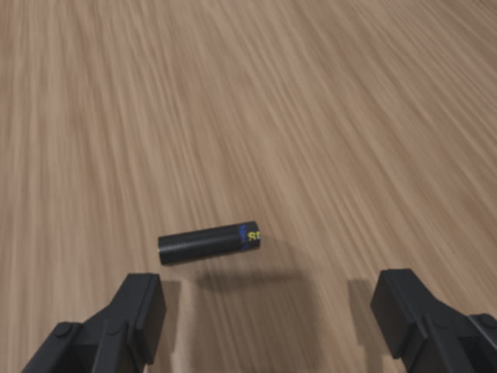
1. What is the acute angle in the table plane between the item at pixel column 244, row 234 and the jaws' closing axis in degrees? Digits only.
12
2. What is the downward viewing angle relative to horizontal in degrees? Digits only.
59
